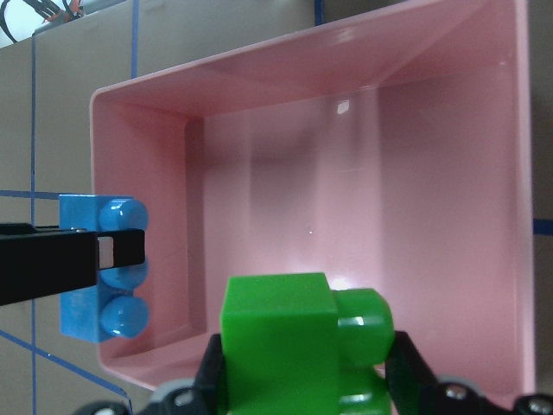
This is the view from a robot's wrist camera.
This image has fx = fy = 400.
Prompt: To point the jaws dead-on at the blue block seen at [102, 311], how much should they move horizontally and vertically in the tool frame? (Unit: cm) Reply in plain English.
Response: You'd move 12.5cm left and 2.0cm down.

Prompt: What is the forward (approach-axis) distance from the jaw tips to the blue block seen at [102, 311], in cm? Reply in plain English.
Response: 9.6cm along the approach axis.

